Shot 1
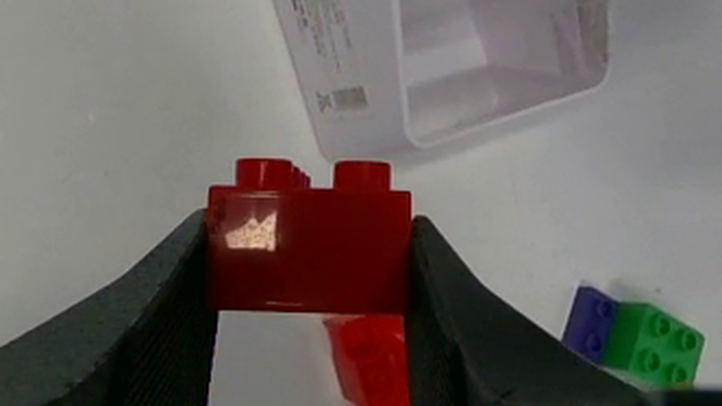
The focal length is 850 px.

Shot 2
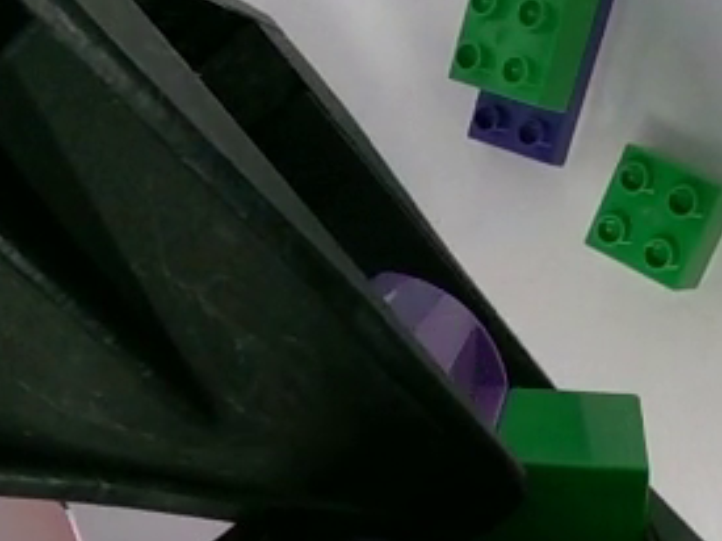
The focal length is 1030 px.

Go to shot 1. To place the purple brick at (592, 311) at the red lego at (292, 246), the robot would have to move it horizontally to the left in the image.
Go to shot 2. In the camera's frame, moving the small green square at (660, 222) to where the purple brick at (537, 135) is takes 3.4 centimetres to the left, 3.0 centimetres up and 2.4 centimetres forward.
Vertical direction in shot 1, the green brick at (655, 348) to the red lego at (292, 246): up.
